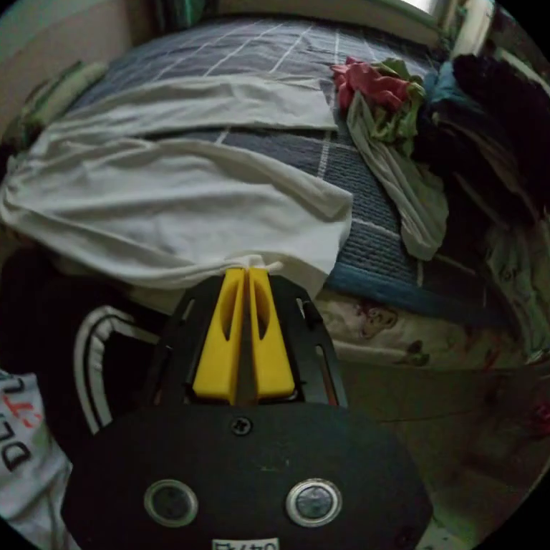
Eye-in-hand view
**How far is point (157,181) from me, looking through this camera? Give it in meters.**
0.261

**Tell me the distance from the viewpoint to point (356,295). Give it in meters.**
0.250

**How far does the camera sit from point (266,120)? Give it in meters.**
0.314

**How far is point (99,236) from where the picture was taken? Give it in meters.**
0.227

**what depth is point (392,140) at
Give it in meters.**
0.278

